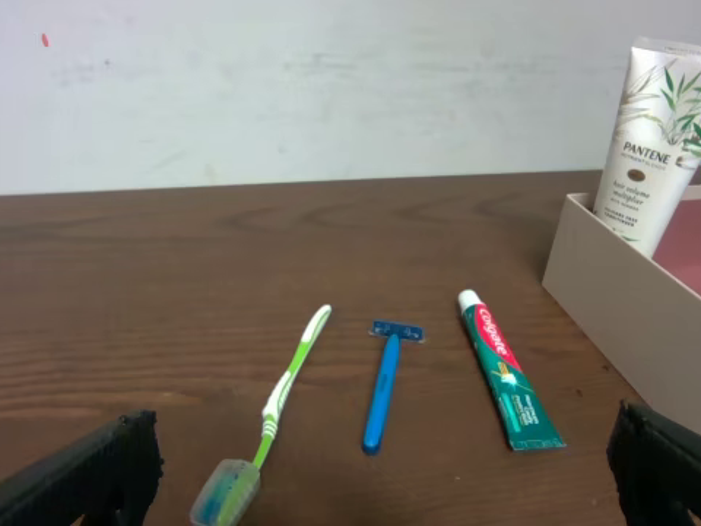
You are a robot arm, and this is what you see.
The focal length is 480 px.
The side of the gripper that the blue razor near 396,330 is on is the right.
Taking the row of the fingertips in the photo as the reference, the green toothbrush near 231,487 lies below it.
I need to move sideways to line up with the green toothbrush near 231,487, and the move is 0.075 meters left.
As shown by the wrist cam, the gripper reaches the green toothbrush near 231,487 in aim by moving down.
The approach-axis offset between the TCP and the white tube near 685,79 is 0.243 meters.
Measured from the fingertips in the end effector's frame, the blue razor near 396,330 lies 0.015 meters right, 0.135 meters down and 0.235 meters forward.
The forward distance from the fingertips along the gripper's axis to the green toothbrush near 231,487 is 0.099 meters.
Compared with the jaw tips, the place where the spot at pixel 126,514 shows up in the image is lower.
